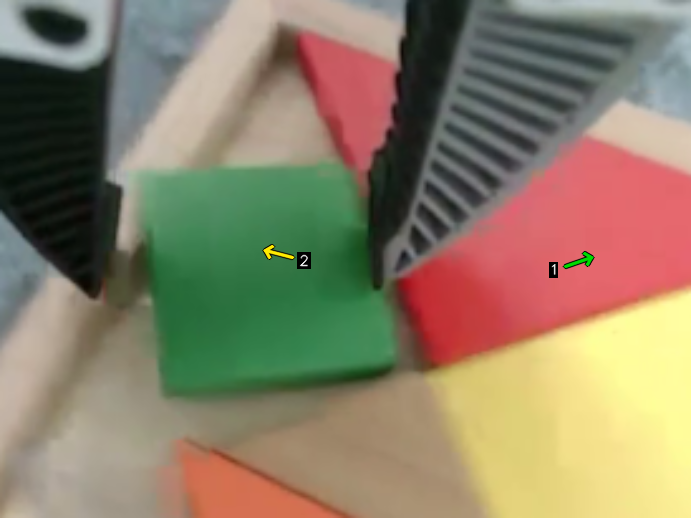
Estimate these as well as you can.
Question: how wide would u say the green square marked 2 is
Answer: Roughly 3.5 centimeters

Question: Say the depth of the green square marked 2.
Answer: Roughly 12.0 centimeters

